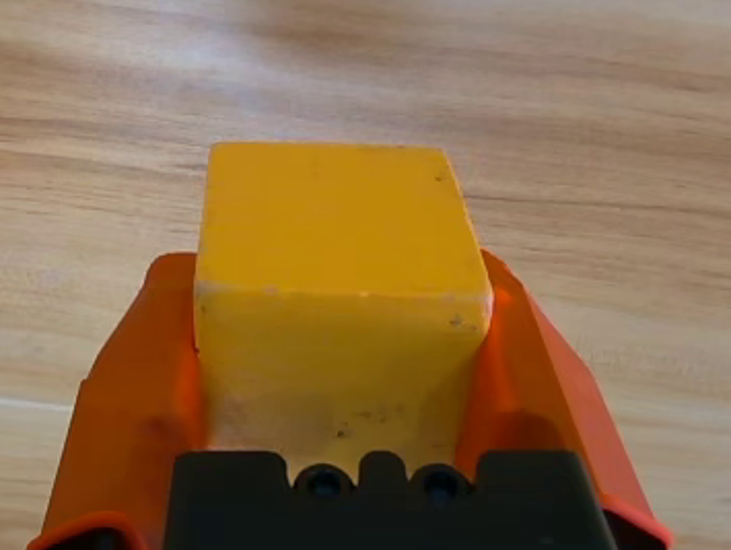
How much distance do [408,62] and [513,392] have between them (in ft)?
0.419

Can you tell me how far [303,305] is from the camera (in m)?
0.119

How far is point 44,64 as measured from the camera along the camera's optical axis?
0.690ft

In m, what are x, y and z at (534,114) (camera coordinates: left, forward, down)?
(-0.046, 0.227, -0.045)

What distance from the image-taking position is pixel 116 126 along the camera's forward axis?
0.221 m

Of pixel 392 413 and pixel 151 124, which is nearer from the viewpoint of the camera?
pixel 392 413

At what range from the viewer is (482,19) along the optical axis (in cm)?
21.2

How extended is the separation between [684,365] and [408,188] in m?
0.173

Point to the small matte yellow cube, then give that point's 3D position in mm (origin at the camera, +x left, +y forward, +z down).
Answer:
[338,260], at (4, 124, -2)

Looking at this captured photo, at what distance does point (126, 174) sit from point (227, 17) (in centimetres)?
5.5

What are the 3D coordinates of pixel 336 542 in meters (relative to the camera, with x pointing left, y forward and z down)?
(0.003, 0.077, 0.025)

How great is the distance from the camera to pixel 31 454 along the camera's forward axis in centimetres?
28.2

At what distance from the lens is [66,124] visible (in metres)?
0.220

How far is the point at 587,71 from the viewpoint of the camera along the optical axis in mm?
222

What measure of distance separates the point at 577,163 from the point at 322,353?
0.452ft

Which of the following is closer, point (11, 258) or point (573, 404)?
point (573, 404)

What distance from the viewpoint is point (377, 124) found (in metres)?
0.226

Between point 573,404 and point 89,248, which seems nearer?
point 573,404
